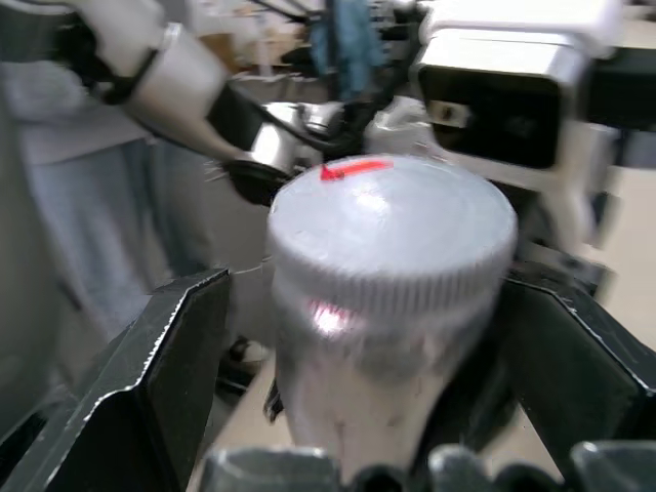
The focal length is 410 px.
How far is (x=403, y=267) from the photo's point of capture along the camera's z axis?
0.069 m

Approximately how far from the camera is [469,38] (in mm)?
104

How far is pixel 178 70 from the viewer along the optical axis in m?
0.262

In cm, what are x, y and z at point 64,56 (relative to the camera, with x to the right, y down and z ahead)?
(-15.3, -11.2, 23.7)

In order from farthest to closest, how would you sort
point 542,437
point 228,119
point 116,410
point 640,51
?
1. point 228,119
2. point 640,51
3. point 542,437
4. point 116,410

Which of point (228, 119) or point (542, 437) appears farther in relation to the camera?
point (228, 119)

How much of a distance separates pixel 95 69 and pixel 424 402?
10.48 inches

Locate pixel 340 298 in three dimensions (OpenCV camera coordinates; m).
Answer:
(0.003, 0.009, 0.071)

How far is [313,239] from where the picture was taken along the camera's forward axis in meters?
0.075

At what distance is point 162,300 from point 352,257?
3.5cm

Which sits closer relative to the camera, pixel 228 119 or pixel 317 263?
pixel 317 263

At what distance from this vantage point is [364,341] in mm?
73

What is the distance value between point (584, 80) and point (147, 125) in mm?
269

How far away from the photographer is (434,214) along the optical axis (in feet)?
0.267

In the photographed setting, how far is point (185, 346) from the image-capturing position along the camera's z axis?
0.070 meters

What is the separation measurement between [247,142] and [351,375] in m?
0.265

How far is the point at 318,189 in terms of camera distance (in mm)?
92

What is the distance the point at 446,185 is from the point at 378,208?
0.018 metres

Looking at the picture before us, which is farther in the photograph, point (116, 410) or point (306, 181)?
point (306, 181)

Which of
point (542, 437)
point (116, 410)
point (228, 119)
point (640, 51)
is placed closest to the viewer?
point (116, 410)

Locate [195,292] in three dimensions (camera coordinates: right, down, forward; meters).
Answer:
(-0.025, 0.009, 0.078)

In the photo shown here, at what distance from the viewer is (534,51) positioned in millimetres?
93

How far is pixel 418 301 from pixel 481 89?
0.210 feet
